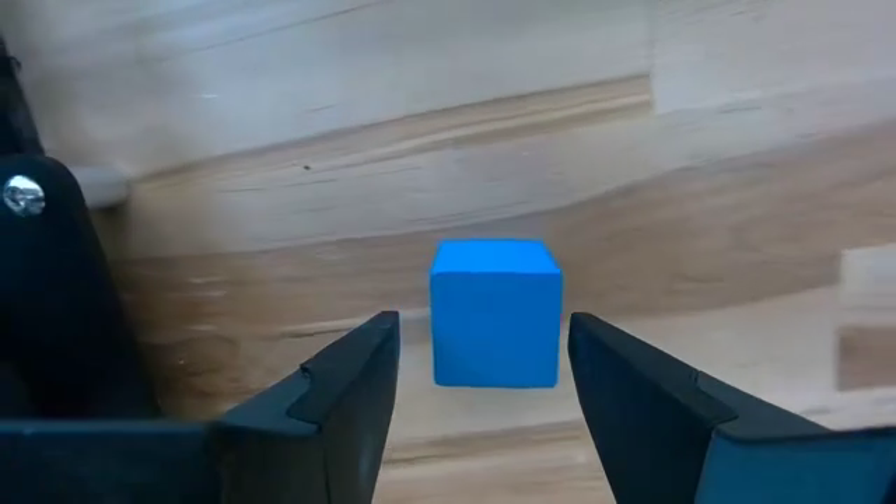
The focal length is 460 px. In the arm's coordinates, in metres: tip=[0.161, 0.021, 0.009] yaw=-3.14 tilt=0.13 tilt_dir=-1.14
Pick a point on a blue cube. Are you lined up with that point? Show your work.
Blue cube: at (493, 311)
Where the gripper would land: (492, 335)
Error right in the picture ≈ 0.000 m
Error up in the picture ≈ 0.007 m
Picture right, in the arm's axes = (cos(yaw), sin(yaw)) = (cos(-3.14), sin(-3.14)) = (-1.000, -0.002)
Picture up, in the arm's axes = (-sin(yaw), cos(yaw)) = (0.002, -1.000)
Move = error right × picture right + error up × picture up = 0.000 × (-1.000, -0.002) + 0.007 × (0.002, -1.000) = (0.000, -0.007) m
Target = tip + move = (0.161, 0.021) + (0.000, -0.007) = (0.161, 0.014) m
Distance to move = √(0.000² + (-0.007)²) = 0.007 m
Lined up (within 0.02 m)? 0.007 < 0.02, so yes
